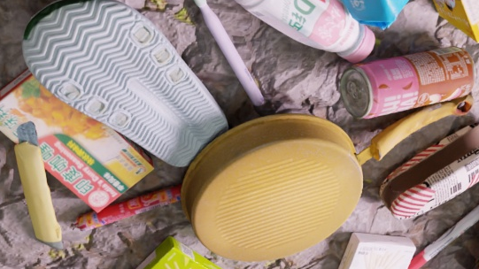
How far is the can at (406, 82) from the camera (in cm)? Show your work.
Endpoints: (340, 96), (473, 67)
Physical span ≈ 14.6 cm
Apparent span = sqrt((473 - 340)^2 + (96 - 67)^2) = 136 px
Focal length ≈ 810 px
Distance from the camera = focal length * physical span / apparent span = 810 * 14.6 / 136 = 87.0 cm
